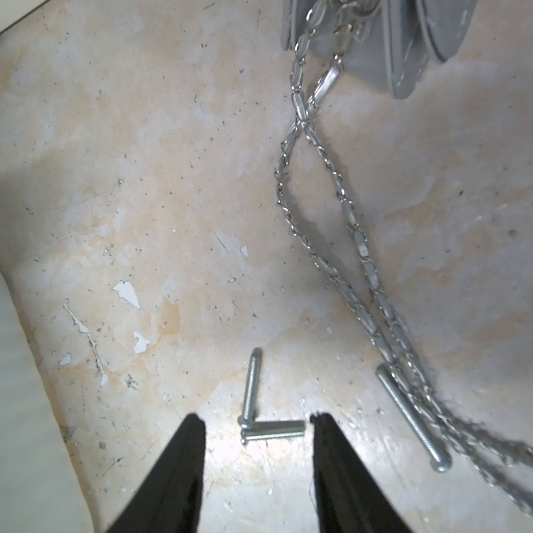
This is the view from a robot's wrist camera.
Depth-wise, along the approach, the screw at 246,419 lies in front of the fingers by 39 mm.
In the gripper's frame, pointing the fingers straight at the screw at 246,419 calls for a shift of 2 mm to the right and 44 mm down.
